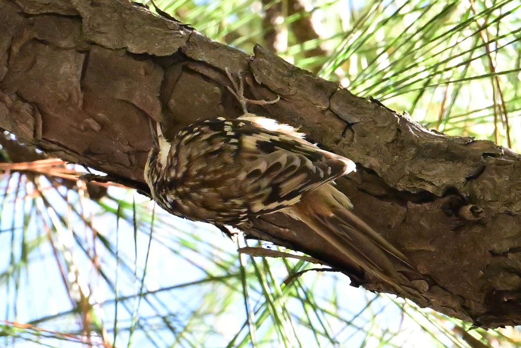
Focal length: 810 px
(1) Give me the width of the bird located at (263,183), please. (Unit: millimeters)
Solution: About 46 millimeters
(2) Depth to the bird located at (263,183), please. (Unit: millimeters)
Solution: About 325 millimeters
